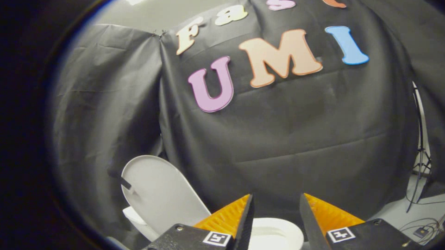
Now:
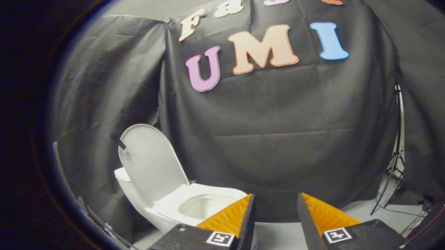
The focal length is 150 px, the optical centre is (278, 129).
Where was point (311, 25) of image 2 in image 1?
[326, 29]
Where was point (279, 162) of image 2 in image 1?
[319, 182]
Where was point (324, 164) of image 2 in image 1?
[365, 175]
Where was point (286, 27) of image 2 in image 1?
[302, 31]
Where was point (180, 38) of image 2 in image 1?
[178, 50]
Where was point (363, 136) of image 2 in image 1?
[396, 139]
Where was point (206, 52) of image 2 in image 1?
[213, 65]
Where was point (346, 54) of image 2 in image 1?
[366, 58]
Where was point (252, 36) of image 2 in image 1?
[266, 43]
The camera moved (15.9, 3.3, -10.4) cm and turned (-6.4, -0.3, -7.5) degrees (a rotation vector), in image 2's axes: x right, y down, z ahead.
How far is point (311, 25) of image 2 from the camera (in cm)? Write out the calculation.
Same point in image 1: (326, 29)
Lens distortion: too large to triangulate
Estimated depth ≈ 67.0 cm
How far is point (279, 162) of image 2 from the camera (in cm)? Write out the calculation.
Same point in image 1: (319, 182)
Lens distortion: too large to triangulate
Estimated depth ≈ 79.0 cm
